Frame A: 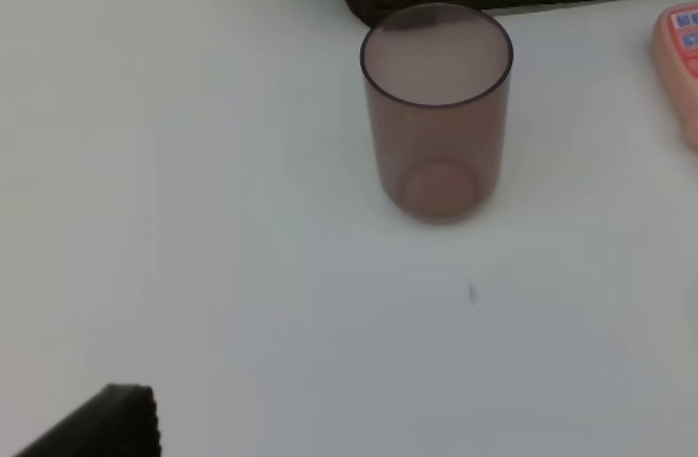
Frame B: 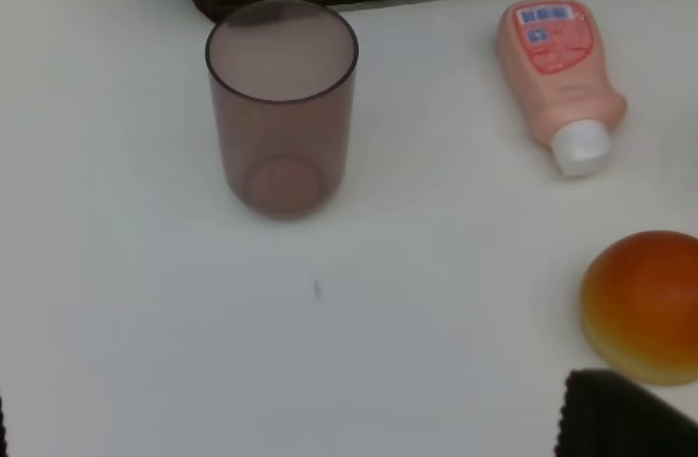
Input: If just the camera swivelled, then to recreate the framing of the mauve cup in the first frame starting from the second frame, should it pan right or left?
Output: left
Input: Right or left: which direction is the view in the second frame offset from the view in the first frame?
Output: right
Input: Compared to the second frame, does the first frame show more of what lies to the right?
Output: no
